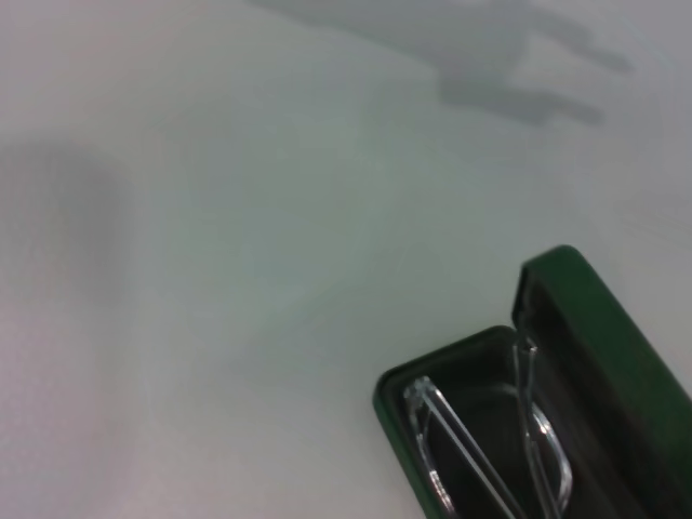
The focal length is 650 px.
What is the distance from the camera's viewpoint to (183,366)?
257mm

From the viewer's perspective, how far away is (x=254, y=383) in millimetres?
256

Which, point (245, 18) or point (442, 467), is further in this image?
point (245, 18)

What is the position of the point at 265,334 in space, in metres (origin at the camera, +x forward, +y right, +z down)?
(0.266, -0.036, 0.030)

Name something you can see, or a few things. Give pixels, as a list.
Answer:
- glasses (487,455)

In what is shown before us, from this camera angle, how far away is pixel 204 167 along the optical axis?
1.012 feet

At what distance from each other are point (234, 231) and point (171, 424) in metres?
0.087

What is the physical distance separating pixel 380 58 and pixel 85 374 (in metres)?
0.219

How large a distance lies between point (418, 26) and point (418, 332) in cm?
19.1

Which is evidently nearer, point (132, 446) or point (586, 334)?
point (586, 334)

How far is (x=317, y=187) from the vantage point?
307mm

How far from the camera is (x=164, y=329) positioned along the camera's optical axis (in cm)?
26.4

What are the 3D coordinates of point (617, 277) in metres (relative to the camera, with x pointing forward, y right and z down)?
(0.296, 0.119, 0.007)

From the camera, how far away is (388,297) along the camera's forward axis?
0.279 m

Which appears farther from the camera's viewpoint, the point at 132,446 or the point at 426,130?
the point at 426,130

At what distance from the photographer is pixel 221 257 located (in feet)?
0.925

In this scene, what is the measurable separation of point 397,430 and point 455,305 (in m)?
0.067

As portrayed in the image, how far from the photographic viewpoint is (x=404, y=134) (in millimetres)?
328
